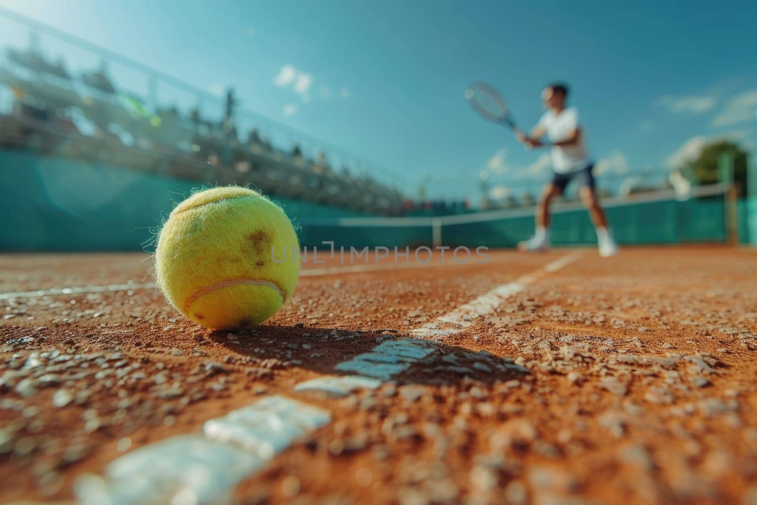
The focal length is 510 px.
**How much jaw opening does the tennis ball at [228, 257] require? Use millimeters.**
67 millimetres

